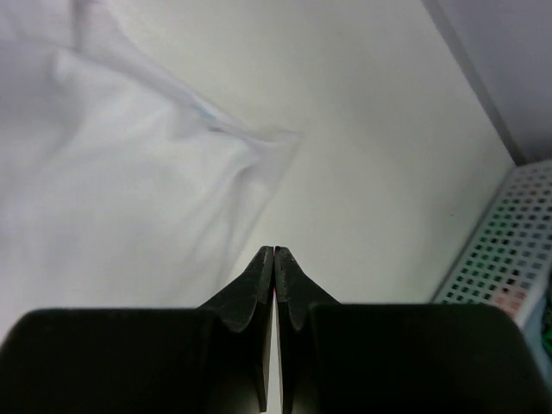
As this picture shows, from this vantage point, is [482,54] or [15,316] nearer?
[15,316]

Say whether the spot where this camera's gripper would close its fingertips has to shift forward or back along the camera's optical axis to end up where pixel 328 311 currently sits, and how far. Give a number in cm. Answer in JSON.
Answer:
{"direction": "back", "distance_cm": 11.6}

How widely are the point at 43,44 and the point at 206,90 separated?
0.324ft

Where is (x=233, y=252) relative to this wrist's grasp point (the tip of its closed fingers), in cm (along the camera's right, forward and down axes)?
(-3.1, 12.0, 1.6)

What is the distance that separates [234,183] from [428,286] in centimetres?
26.0

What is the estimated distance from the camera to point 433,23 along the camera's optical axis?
326 millimetres

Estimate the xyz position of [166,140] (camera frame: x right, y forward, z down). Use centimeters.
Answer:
(-7.3, 23.5, -4.5)

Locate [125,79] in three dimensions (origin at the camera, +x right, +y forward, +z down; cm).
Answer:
(-9.5, 21.8, -8.1)

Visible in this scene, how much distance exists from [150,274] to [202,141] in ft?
0.34

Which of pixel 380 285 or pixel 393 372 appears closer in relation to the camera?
pixel 393 372

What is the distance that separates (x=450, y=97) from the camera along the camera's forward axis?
35.0cm

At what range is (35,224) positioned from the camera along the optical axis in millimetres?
209

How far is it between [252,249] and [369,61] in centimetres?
19.4

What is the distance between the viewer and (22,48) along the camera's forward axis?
193 mm

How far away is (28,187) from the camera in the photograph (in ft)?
0.67

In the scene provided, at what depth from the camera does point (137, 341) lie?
0.03m

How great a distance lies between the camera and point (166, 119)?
233 millimetres

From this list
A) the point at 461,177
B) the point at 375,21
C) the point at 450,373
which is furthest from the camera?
the point at 461,177

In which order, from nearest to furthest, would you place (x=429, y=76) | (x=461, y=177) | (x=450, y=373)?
(x=450, y=373)
(x=429, y=76)
(x=461, y=177)

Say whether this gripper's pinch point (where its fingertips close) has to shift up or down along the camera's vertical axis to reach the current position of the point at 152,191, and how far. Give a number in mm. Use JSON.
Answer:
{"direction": "up", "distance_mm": 30}

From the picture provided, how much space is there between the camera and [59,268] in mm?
218

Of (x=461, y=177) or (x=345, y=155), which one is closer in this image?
(x=345, y=155)

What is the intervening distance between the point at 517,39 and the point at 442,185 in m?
0.15

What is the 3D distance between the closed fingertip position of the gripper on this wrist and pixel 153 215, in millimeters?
124

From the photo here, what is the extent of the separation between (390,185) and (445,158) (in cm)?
8.1

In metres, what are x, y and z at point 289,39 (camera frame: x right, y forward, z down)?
(0.013, 0.263, -0.129)

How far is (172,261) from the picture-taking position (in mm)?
249
